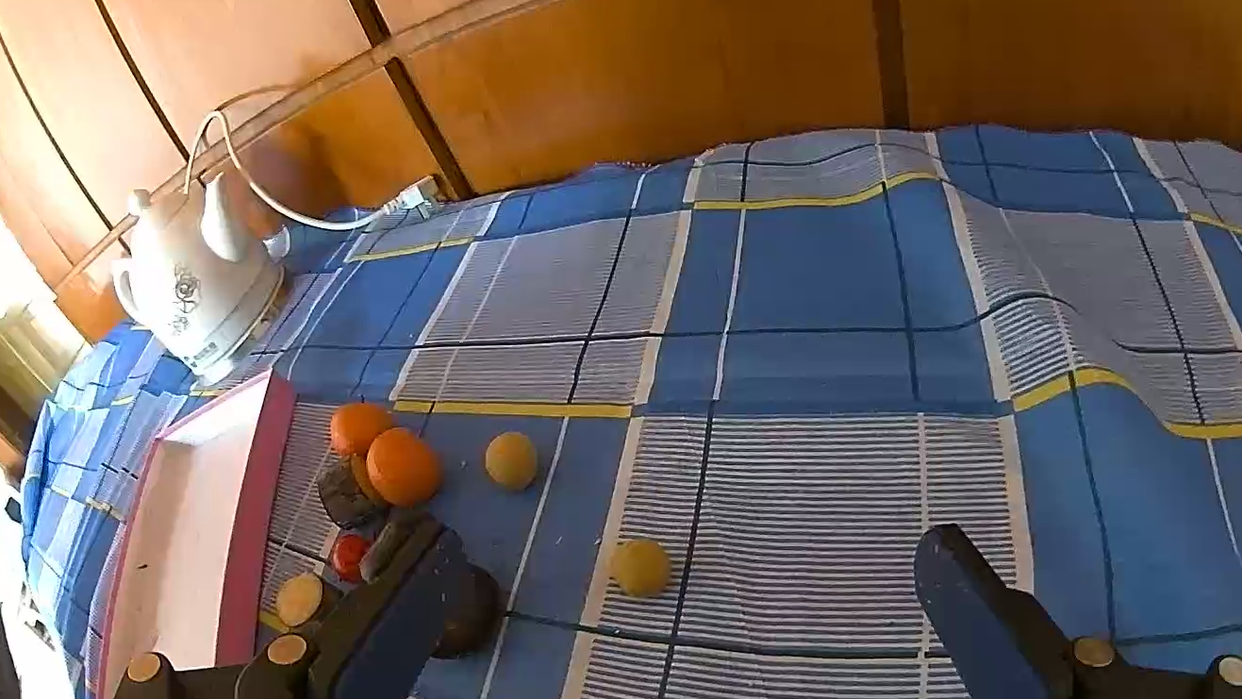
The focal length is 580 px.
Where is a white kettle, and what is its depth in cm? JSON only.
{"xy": [200, 281], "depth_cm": 38.4}
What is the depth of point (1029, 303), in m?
0.233
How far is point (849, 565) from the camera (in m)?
0.211
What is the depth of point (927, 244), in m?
0.294
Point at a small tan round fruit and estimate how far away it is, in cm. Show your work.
Pixel: (509, 456)
Endpoints: (511, 431), (511, 490)
Size in pixels = 490 - 431 = 59 px
Actual size ≈ 2.8 cm
Depth = focal length · actual size / size in pixels = 580 · 2.8 / 59 = 27.5 cm
